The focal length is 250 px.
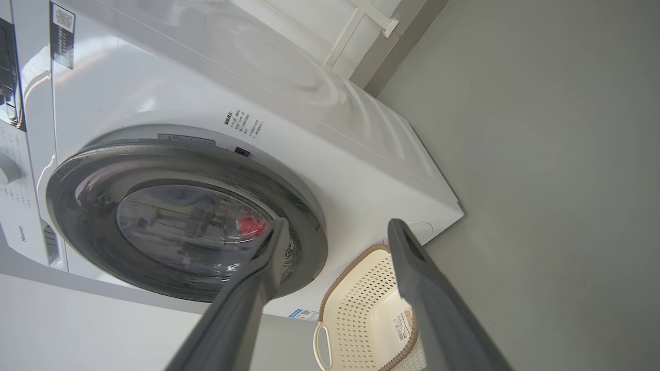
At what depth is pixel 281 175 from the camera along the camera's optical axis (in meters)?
0.380

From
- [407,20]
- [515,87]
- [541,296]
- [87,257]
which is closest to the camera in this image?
[541,296]

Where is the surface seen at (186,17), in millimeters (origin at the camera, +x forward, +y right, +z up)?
(383, -221, 296)

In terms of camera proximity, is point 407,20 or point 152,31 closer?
point 152,31

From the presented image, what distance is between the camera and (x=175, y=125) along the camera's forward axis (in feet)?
1.120

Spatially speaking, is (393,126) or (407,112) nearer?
(393,126)

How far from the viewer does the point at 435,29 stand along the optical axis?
0.892 m

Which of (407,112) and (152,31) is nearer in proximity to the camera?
(152,31)

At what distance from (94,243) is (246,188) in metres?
0.311

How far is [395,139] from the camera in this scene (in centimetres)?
60.2

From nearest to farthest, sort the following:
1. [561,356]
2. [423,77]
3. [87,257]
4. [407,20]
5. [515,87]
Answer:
[561,356]
[87,257]
[515,87]
[423,77]
[407,20]

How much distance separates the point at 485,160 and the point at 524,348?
364 millimetres

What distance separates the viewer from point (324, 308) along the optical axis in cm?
63.8

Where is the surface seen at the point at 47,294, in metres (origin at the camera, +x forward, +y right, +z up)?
(1.353, -1.590, -0.497)

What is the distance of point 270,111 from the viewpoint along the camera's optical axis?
34.2cm

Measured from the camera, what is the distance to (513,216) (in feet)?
1.503

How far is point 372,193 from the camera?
17.78 inches

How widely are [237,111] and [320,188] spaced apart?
0.579 ft

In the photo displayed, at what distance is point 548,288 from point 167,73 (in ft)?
1.997

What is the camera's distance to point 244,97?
0.327 meters

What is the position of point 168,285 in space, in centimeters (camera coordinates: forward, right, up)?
(57.7, -36.9, -18.2)

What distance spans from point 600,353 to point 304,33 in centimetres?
131.0

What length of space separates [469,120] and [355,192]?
0.399 m
